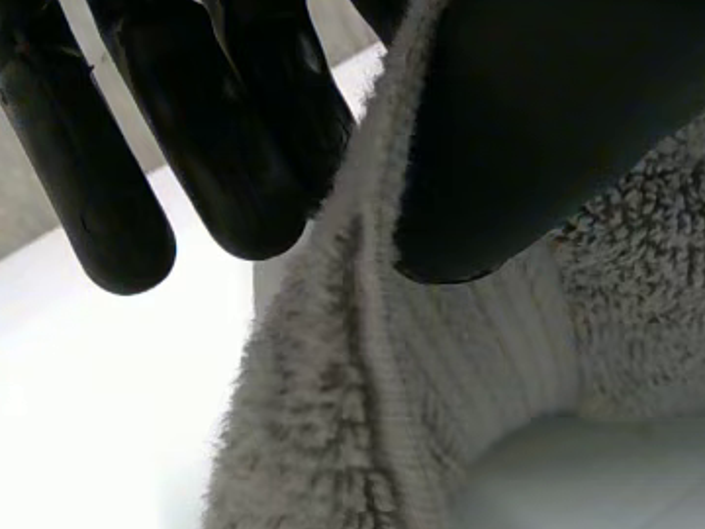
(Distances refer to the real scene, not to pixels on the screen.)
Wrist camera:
A straight line from the spot at pixel (46,334) to the spot at pixel (47,114) would be 38.8 cm long.
The z-distance from the camera to the spot at pixel (136,484) is 31.5 cm.
The distance from the spot at pixel (171,20) to the spot at pixel (202,290) is 31.8 cm.
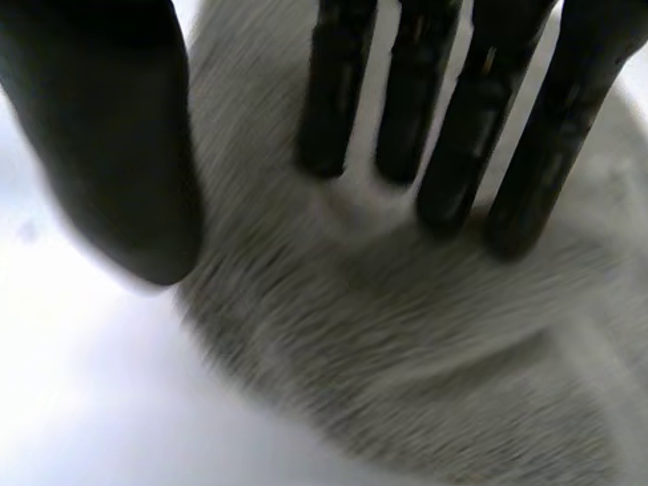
A straight line from the spot at pixel (104,368) to the spot at pixel (93,310) would be 3.3 cm long.
The z-distance from the camera to the spot at pixel (93,310) is 27.5 cm.
The distance from the spot at pixel (177,480) to the spot at pixel (104,365) is 6.8 cm.
